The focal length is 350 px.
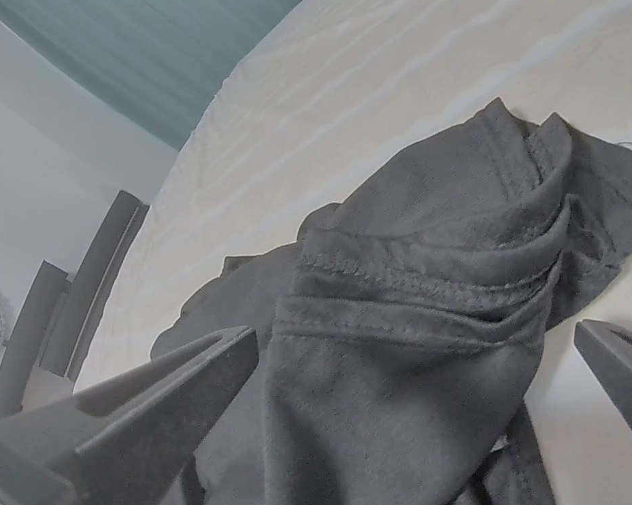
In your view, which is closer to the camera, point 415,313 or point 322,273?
point 415,313

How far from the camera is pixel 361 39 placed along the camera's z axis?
0.355m

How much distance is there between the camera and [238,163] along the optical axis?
0.491m

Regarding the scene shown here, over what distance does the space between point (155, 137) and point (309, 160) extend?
253.3 centimetres

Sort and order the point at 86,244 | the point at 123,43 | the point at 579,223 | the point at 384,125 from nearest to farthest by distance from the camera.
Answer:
the point at 579,223 → the point at 384,125 → the point at 123,43 → the point at 86,244

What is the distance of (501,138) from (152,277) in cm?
61.2

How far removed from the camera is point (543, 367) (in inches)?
3.89

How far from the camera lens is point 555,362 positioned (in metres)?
0.096

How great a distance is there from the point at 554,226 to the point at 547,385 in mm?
51

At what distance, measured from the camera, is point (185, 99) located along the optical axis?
2107 millimetres

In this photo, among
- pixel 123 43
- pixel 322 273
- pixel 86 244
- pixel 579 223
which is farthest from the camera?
pixel 86 244

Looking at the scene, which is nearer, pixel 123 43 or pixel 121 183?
pixel 123 43

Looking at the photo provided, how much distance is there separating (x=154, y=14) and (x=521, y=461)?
2194mm

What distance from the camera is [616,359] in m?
0.063

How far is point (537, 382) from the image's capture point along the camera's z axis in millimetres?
99

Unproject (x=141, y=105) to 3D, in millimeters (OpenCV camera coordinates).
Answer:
(-1226, -911, 2219)

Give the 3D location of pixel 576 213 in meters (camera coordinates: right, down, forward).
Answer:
(0.084, -0.009, 0.095)

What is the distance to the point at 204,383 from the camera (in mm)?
85

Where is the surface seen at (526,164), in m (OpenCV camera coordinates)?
(0.073, -0.028, 0.105)

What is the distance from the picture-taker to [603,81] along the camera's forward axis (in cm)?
10.3

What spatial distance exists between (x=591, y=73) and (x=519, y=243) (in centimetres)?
9.5

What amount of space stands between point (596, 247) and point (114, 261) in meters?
2.484

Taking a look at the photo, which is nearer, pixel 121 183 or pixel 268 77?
pixel 268 77
